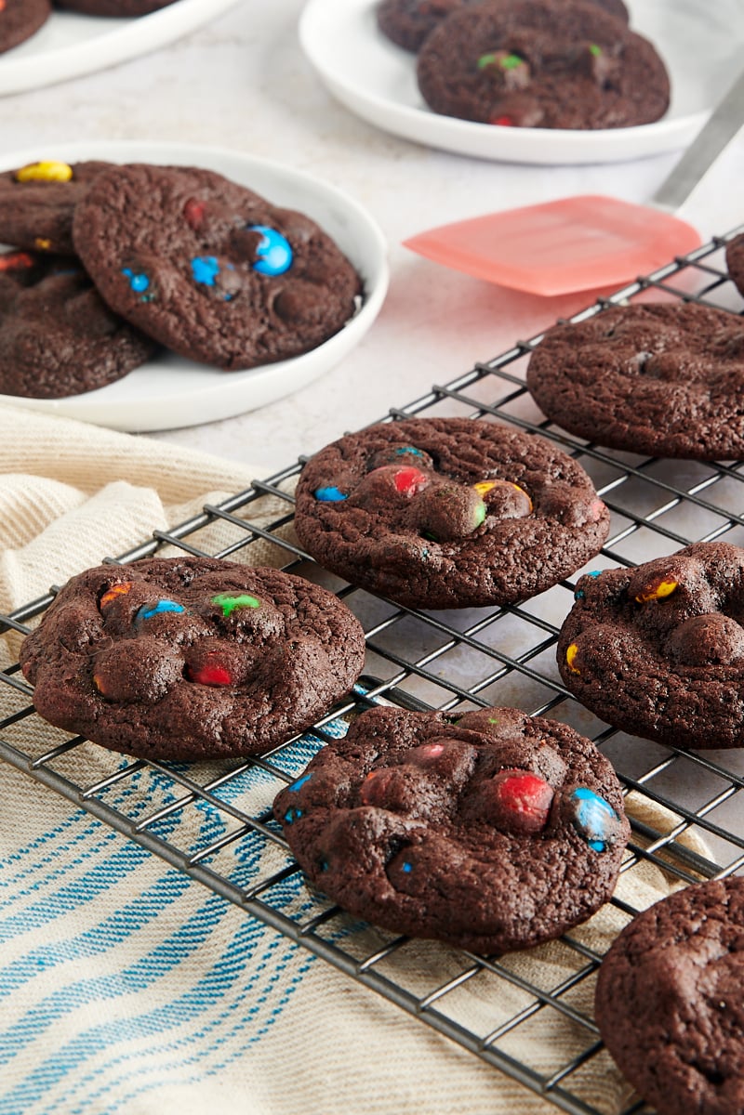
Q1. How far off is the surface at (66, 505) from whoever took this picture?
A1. about 59.4 centimetres

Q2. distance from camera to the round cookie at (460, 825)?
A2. about 46.0 centimetres

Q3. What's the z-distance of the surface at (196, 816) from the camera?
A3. about 49.0 centimetres

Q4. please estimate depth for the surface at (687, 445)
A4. about 57.4 centimetres

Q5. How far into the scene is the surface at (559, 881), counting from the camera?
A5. about 44.7 centimetres

